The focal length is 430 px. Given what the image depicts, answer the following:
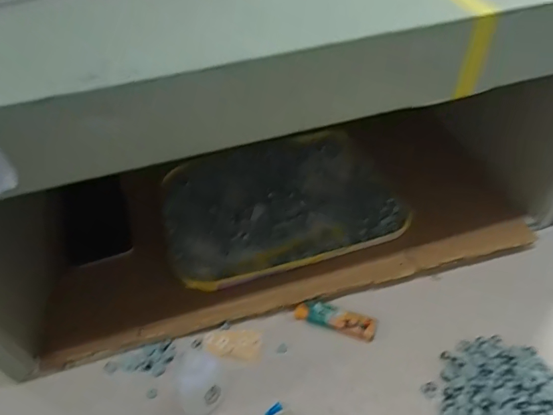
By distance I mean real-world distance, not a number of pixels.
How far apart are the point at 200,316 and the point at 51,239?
0.719 ft

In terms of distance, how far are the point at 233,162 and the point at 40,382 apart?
1.070ft

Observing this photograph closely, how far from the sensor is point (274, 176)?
553mm

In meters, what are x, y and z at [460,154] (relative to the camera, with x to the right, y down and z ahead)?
(0.236, -0.068, 0.557)

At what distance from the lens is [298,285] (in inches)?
17.82

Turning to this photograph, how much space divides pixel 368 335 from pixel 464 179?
0.844 ft

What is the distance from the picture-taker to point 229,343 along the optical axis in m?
0.42

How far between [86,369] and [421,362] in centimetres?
31.4

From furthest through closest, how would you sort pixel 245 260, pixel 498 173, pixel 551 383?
pixel 498 173
pixel 245 260
pixel 551 383

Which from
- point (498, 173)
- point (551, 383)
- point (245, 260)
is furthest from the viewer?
point (498, 173)

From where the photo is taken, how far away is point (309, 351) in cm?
41.6

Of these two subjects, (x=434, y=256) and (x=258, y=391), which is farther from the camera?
(x=434, y=256)

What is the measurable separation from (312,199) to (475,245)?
19.3 centimetres

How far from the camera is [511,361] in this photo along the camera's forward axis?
0.39m

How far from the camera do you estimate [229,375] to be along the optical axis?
39.6cm

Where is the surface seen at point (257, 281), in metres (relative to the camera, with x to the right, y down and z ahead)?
(-0.020, 0.078, 0.456)

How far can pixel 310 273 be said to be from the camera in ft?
1.50

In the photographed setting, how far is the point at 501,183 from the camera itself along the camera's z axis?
0.54 m

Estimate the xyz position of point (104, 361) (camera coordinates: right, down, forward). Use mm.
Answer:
(-165, 147, 415)

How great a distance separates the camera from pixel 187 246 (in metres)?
0.49

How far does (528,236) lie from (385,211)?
0.535 feet

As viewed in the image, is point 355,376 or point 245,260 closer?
point 355,376

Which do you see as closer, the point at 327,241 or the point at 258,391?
the point at 258,391
